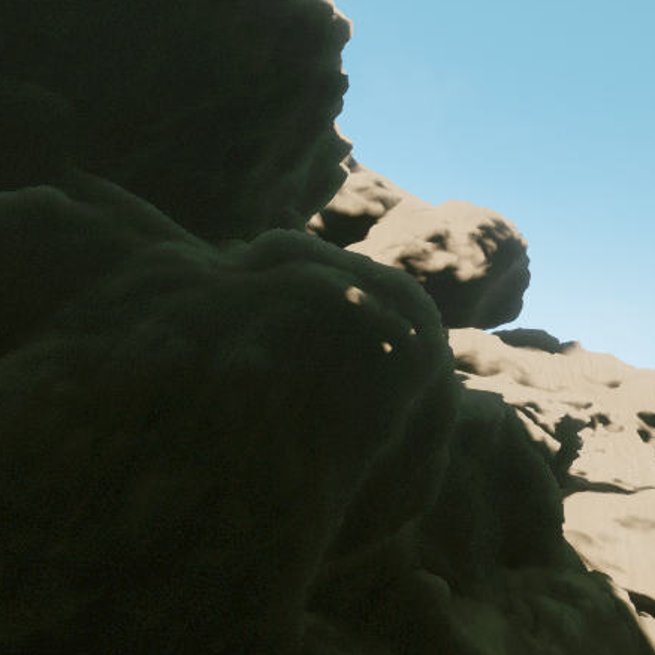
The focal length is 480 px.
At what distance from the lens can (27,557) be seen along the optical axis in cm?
1170

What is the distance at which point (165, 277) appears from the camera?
17795 mm

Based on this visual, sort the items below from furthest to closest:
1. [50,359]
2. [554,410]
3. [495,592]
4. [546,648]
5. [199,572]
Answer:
[554,410] > [495,592] > [546,648] > [50,359] > [199,572]

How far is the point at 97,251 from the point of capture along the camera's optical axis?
19.0 m

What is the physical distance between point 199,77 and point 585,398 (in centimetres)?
6136

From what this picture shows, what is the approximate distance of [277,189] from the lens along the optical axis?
39.1m

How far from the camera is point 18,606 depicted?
451 inches

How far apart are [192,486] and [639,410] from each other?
2689 inches

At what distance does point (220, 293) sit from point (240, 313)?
4.75 feet

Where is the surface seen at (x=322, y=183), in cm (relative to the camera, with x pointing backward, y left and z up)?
(-5291, 48, 1615)

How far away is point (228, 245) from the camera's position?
26.3m

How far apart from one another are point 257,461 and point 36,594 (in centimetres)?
566

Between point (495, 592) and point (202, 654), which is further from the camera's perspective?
point (495, 592)

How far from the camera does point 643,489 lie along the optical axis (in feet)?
173

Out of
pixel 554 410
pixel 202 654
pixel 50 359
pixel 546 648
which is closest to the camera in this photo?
pixel 202 654

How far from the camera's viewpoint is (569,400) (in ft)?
214

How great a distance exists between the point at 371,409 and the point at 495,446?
1831cm

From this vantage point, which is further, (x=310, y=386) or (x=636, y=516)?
(x=636, y=516)

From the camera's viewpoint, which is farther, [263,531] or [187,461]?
[187,461]

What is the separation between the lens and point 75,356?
14984 mm

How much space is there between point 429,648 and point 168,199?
2503cm

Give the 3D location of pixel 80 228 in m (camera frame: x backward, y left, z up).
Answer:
(-19.32, 9.73, 3.97)

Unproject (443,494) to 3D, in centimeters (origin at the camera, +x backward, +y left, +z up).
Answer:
(-2584, -631, -896)
